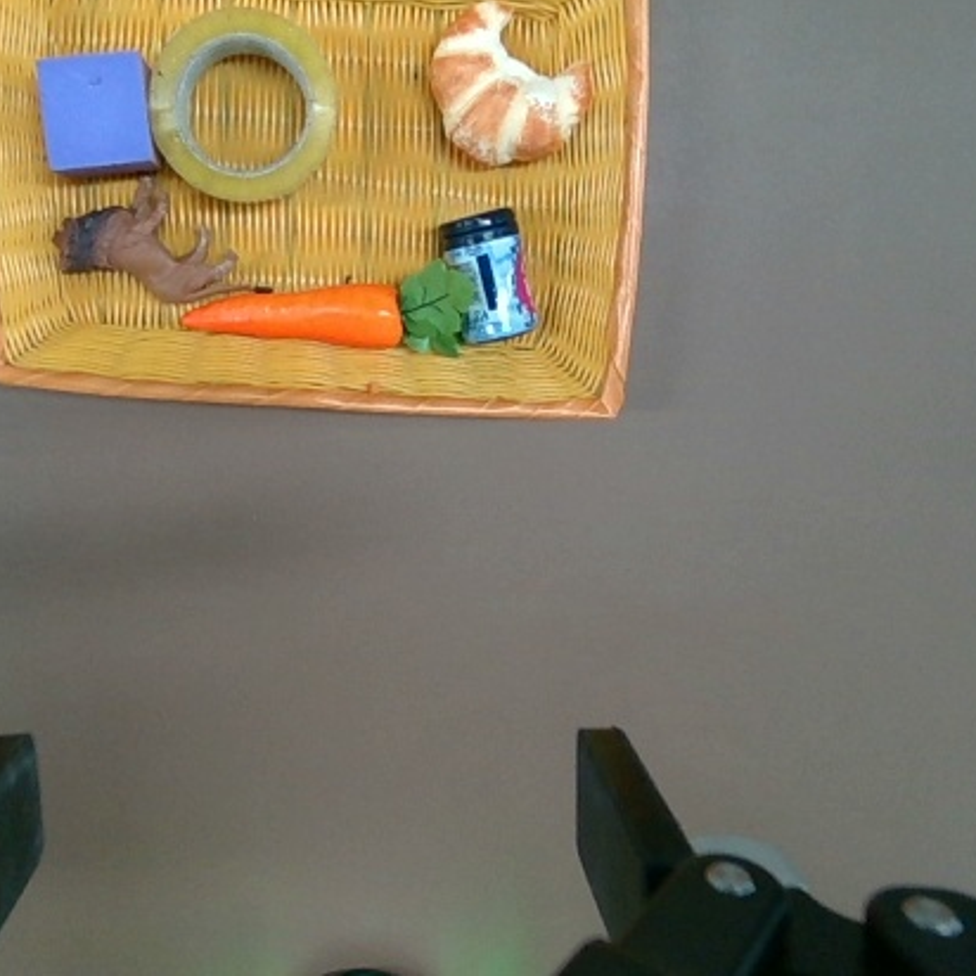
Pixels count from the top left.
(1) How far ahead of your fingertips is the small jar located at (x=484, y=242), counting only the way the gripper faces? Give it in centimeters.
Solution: Roughly 41.6 cm
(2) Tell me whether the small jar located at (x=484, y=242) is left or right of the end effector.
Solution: Right
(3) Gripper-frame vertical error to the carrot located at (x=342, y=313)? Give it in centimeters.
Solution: Up 7.2 cm
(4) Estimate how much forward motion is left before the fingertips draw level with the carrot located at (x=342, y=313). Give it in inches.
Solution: Roughly 17.0 in
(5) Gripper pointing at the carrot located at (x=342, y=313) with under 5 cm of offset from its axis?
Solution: No
